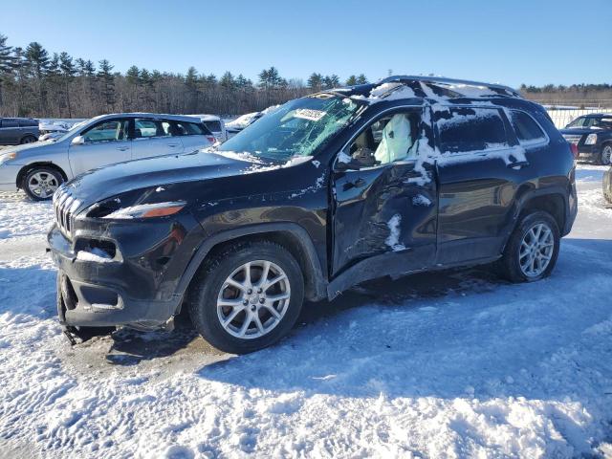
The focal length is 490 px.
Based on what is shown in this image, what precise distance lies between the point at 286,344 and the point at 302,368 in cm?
37

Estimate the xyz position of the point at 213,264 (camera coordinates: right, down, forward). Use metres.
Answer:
(-0.61, 0.23, 3.23)

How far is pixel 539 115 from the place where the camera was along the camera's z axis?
498 centimetres

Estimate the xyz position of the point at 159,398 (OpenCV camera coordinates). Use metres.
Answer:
(-0.87, 1.00, 2.92)

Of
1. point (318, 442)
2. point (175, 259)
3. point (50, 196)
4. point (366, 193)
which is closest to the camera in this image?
point (318, 442)

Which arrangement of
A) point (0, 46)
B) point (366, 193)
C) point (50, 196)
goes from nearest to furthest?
point (366, 193)
point (50, 196)
point (0, 46)

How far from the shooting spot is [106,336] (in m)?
3.73

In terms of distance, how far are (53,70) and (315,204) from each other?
83.2 m

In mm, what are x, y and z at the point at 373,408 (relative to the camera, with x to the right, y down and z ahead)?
(386, 1026, 2807)

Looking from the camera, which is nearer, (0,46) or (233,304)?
(233,304)

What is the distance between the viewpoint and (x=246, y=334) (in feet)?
11.3

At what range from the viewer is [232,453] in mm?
2441

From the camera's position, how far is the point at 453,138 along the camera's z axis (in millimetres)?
4301

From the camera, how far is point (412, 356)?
340 cm

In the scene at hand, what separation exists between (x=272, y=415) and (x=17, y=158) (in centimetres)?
896

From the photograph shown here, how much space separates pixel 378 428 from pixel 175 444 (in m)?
1.06

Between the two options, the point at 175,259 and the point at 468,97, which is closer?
the point at 175,259

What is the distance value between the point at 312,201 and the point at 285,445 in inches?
64.5

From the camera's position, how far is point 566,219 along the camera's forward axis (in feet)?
16.7

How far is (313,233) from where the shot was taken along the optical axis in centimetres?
352

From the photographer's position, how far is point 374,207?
379 cm

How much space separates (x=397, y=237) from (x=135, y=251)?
201cm

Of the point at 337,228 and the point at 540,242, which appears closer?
the point at 337,228
